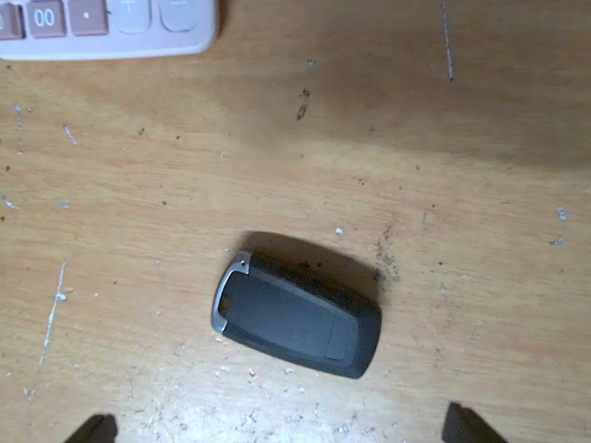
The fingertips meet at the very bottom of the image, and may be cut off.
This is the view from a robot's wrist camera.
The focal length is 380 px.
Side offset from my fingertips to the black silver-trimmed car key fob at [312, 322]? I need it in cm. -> 1.7 centimeters to the right, more or less.
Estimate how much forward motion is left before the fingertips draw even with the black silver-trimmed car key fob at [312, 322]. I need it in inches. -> Estimated 2.6 inches.
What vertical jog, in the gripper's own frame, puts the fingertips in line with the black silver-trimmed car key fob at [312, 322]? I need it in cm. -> Move the gripper 2.6 centimeters down.
